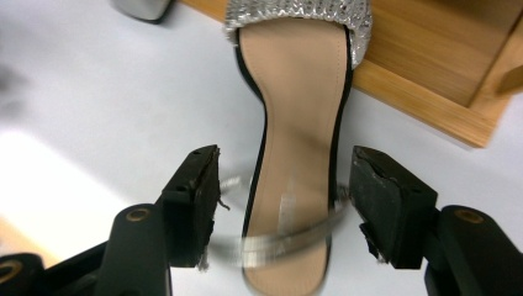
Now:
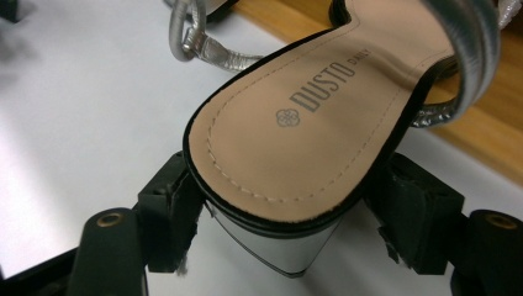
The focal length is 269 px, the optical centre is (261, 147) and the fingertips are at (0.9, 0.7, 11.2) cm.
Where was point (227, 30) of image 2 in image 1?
[176, 21]
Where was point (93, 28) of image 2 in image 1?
[62, 43]
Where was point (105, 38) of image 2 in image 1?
[78, 50]
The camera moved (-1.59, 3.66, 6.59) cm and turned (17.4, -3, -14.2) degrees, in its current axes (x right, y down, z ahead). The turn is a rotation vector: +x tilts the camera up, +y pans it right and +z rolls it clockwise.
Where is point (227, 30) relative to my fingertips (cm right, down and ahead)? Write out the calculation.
Match in image 1: (176, 21)
Lens distortion: small
Without the rotation = (176, 21) rotated by (-17.4, 3, 14.2) degrees = (219, 98)
Parallax in y = 98 - 30 = 68 px
Pixels from centre = 98 - 147 = -49 px
Depth = (focal length * move down - pixels from centre * move ahead) / parallax = (269 * 3.66 - (-49) * 6.59) / 68 = (984.54 - (-322.91)) / 68 = 1307.45 / 68 = 19.2 cm
Right of the camera = (x - centre x) * depth / focal length = (227 - 261) * 19.2 / 269 = -2.4 cm
Down from the camera = (y - centre y) * depth / focal length = (30 - 147) * 19.2 / 269 = -8.4 cm
Offset = (right, down, depth) - fingertips = (-2.4, -8.4, 19.2) - (0.9, 0.7, 11.2) = (-3.3, -9.1, 8.0) cm
Between the fingers? no
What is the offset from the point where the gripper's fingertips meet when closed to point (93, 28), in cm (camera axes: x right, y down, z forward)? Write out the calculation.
Match in image 1: (62, 43)
Lens distortion: small
Without the rotation = (62, 43) rotated by (-17.4, 3, 14.2) degrees = (117, 93)
Parallax in y = 93 - 28 = 65 px
Pixels from centre = 93 - 147 = -54 px
Depth = (focal length * move down - pixels from centre * move ahead) / parallax = (269 * 3.66 - (-54) * 6.59) / 65 = (984.54 - (-355.86)) / 65 = 1340.4 / 65 = 20.6 cm
Right of the camera: about -13.0 cm
Down from the camera: about -9.2 cm
Offset = (right, down, depth) - fingertips = (-13.0, -9.2, 20.6) - (0.9, 0.7, 11.2) = (-13.9, -9.9, 9.4) cm
Between the fingers? no
